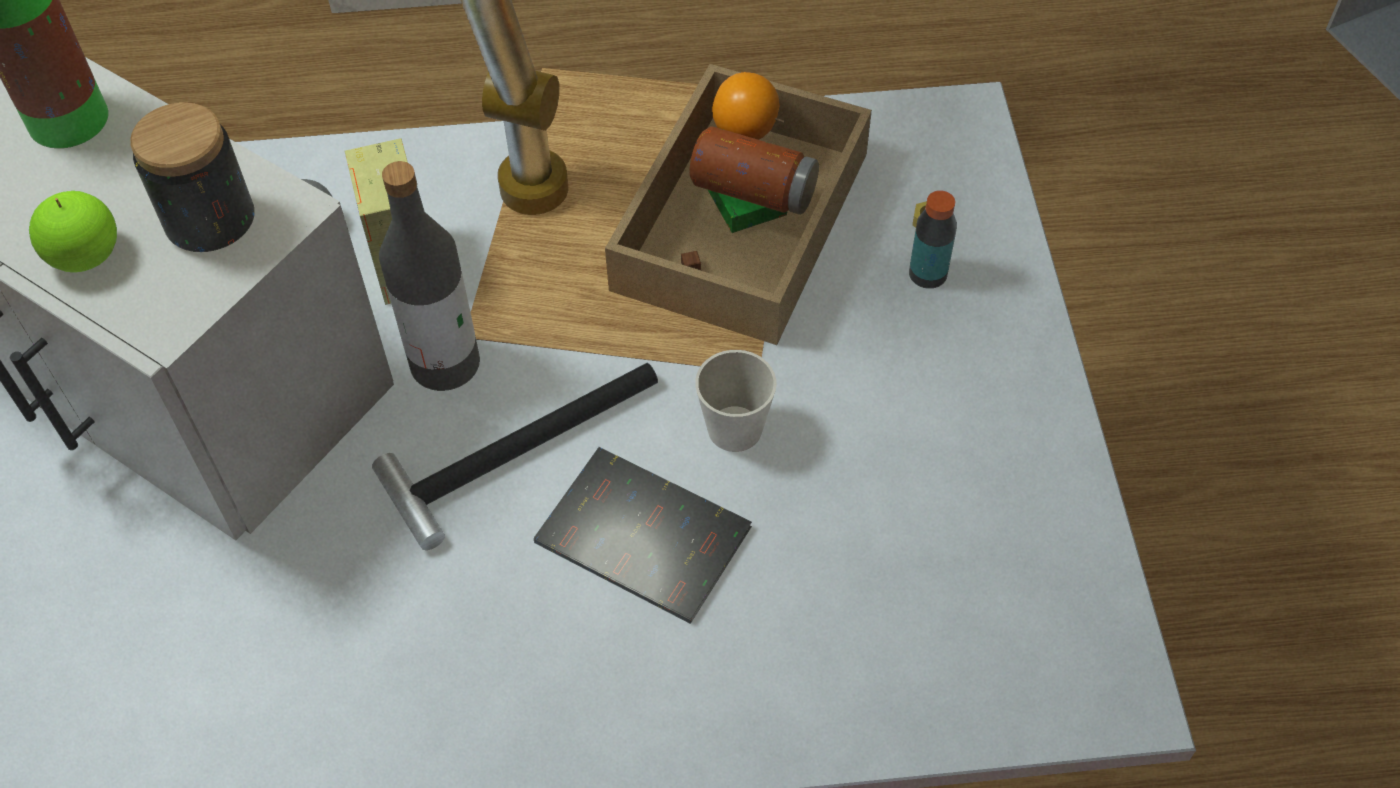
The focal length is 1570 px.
0.04 meters: is the jar at (x=192, y=177) wider than that? (yes/no) Answer: Yes
Estimate depth: the hammer. Round it. Answer: 1.6 meters
Which object, the jar at (x=192, y=177) or the book, has more distance to the camera? Answer: The book
